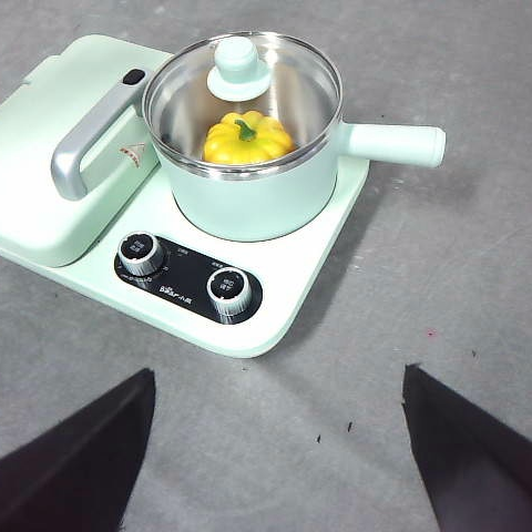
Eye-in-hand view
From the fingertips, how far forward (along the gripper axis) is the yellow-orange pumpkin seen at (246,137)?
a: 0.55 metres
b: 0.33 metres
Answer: b
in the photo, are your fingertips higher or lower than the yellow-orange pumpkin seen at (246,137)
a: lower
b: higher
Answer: a
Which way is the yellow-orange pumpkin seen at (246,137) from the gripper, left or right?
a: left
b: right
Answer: a
